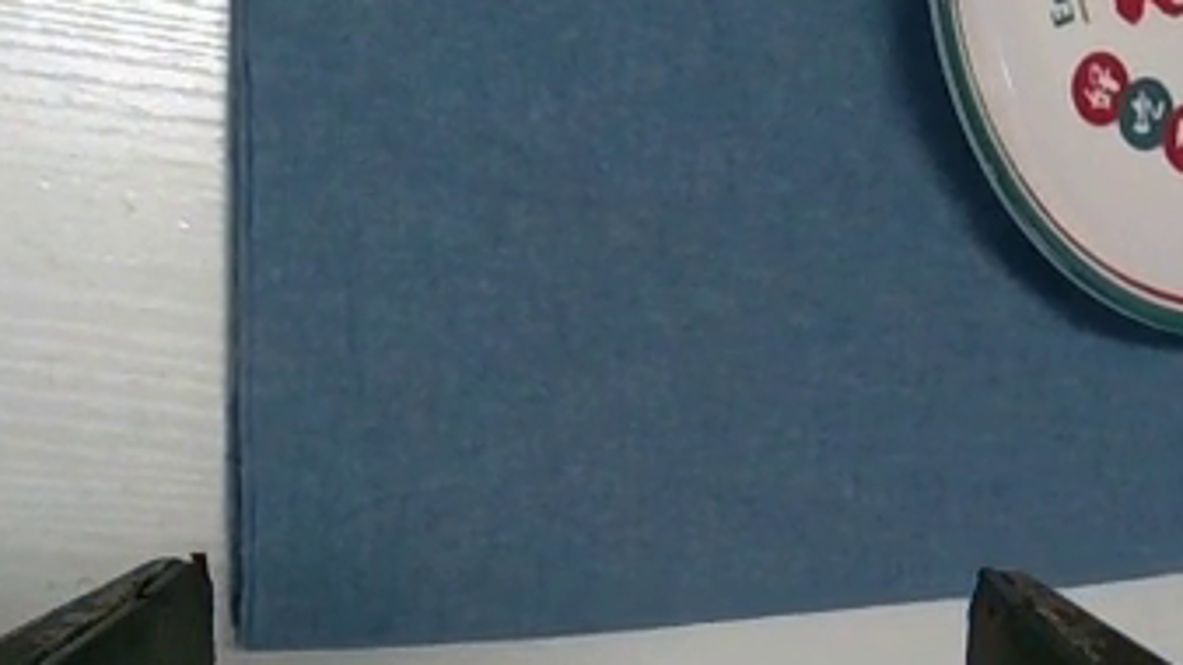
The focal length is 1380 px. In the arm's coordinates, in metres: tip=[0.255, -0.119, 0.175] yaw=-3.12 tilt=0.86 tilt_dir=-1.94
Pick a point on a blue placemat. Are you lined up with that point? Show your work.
Blue placemat: at (645, 313)
Where the gripper would land, going straight down: (319, 447)
Error right in the picture ≈ 0.075 m
Error up in the picture ≈ 0.027 m
Picture right, in the arm's axes = (cos(yaw), sin(yaw)) = (cos(-3.12), sin(-3.12)) = (-1.000, -0.022)
Picture up, in the arm's axes = (-sin(yaw), cos(yaw)) = (0.022, -1.000)
Move = error right × picture right + error up × picture up = 0.075 × (-1.000, -0.022) + 0.027 × (0.022, -1.000) = (-0.074, -0.029) m
Goal = tip + move = (0.255, -0.119) + (-0.074, -0.029) = (0.181, -0.148) m
Length of the move = √((-0.074)² + (-0.029)²) = 0.079 m
Lined up (within 0.02 m)? 0.079 ≥ 0.02, so no
